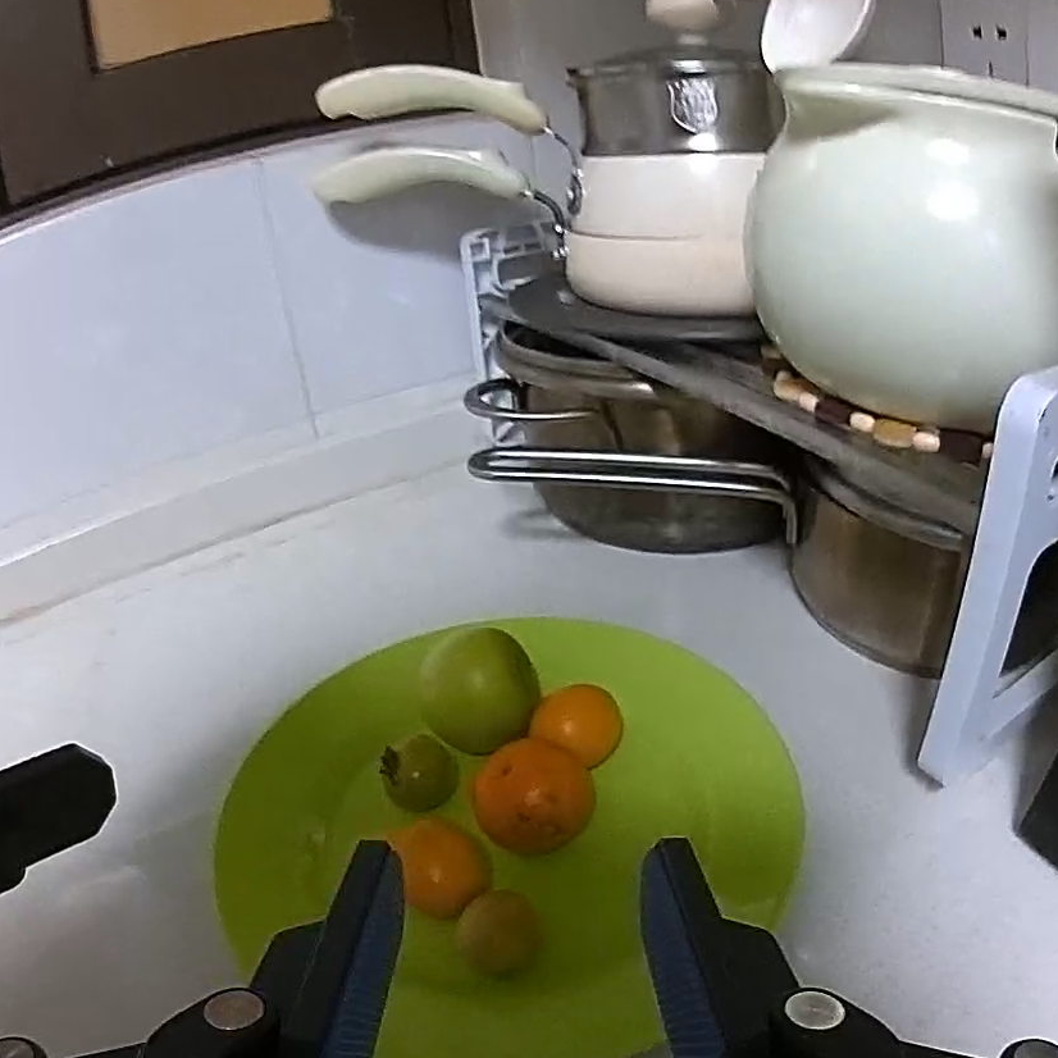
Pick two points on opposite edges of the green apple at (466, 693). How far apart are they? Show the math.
Physical span ≈ 4.8 cm
Edges: (423, 716), (530, 661)
Span in pixels = √((530 - 423)² + (716 - 661)²) = 120 px
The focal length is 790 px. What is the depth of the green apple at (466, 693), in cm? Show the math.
Depth = focal length × physical span / span in pixels = 790 × 4.8 / 120 = 31.6 cm
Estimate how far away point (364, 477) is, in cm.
54.7
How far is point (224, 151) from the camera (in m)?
0.44
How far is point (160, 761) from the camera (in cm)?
35.1
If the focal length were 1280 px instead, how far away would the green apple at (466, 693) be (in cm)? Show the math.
Depth = focal length × physical span / span in pixels = 1280 × 4.8 / 120 = 51.2 cm
